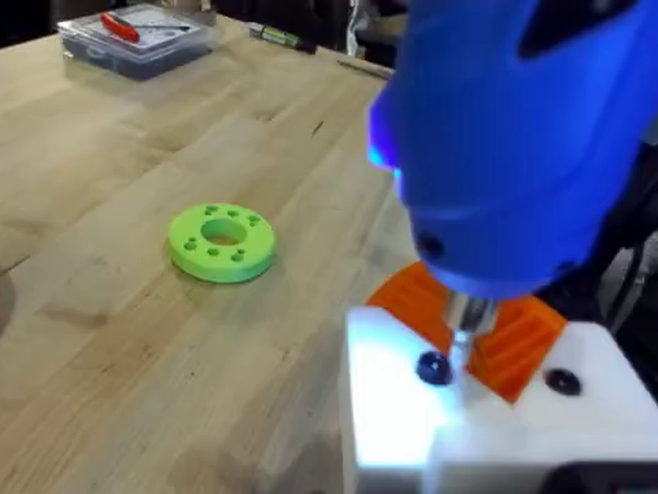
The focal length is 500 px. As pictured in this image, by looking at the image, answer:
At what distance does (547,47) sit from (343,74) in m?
0.832

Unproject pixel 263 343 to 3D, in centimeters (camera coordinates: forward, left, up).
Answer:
(35.8, 4.7, -7.0)

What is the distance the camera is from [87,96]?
602 millimetres

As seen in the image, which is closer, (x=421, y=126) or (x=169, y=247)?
(x=421, y=126)

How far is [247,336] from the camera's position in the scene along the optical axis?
361 mm

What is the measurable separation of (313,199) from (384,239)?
8.9 centimetres

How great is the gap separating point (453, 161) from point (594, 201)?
0.026 m

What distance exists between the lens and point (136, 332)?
0.342 m

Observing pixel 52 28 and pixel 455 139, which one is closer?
pixel 455 139

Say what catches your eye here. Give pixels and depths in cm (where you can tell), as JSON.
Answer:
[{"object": "tabletop", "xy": [163, 358], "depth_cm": 33.0}, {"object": "green disc", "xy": [220, 243], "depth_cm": 42.7}, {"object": "white holder", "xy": [491, 413]}]

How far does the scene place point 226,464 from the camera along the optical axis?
0.929ft

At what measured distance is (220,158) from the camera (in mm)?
554

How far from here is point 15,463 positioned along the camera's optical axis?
0.259 meters

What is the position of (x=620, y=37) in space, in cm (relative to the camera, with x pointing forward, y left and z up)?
(7.2, -4.1, 3.0)

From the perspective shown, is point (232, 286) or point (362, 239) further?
point (362, 239)

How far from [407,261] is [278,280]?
0.438 feet

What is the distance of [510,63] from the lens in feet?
0.244

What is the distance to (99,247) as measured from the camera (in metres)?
0.400
